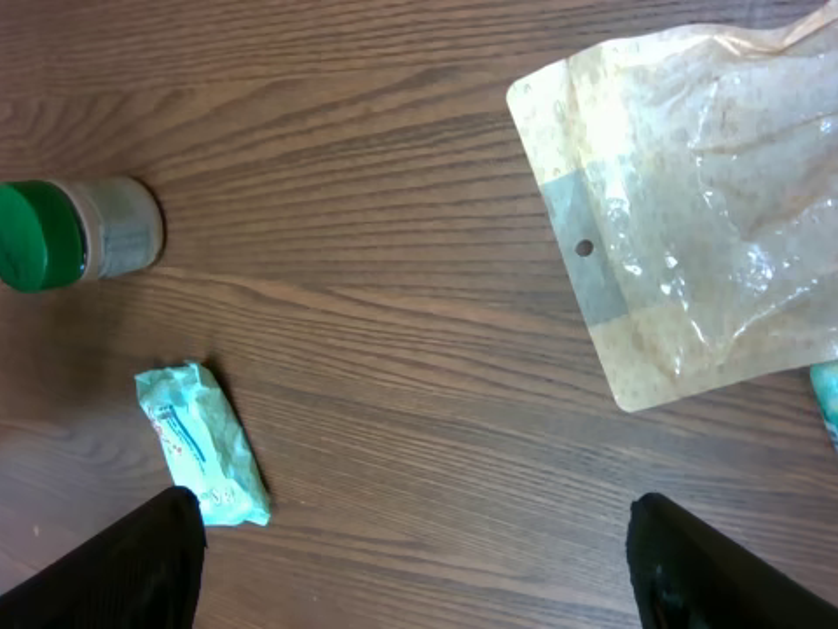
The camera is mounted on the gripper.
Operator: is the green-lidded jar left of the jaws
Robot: Yes
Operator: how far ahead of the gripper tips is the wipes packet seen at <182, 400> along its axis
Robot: Around 26.1 cm
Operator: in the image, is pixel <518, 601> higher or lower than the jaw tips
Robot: Lower
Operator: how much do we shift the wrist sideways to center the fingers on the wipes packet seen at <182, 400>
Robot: Left by 17.4 cm
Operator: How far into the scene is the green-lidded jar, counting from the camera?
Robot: Around 33.1 cm
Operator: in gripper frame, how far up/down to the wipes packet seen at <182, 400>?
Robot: Down by 15.0 cm
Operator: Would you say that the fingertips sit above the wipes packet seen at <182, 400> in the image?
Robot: No
